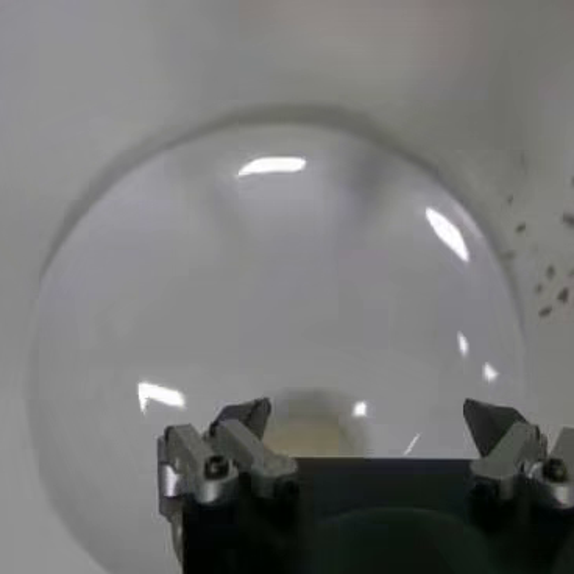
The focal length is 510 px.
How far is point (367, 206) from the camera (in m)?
0.34
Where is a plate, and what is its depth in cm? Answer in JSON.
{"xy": [152, 281], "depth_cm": 32.8}
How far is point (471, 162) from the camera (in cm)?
36.7
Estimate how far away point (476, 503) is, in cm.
14.6
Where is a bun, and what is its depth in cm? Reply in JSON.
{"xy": [308, 425], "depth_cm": 34.8}
